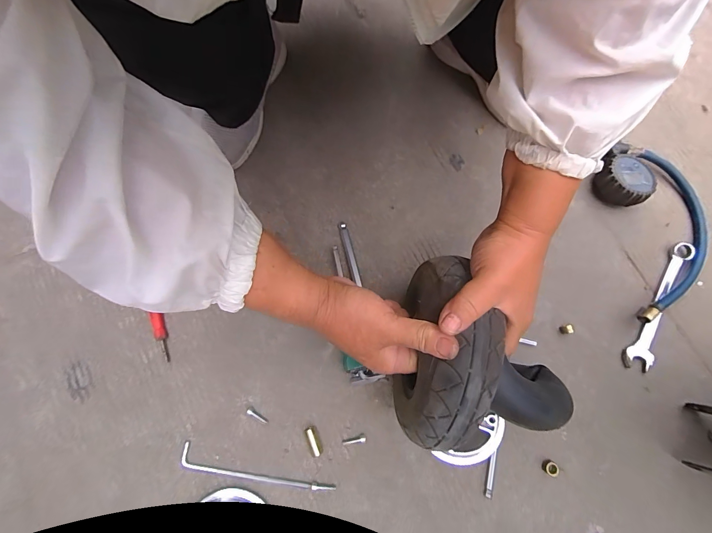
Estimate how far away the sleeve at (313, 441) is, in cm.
38.8
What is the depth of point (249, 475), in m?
0.38
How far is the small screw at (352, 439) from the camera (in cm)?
39.0
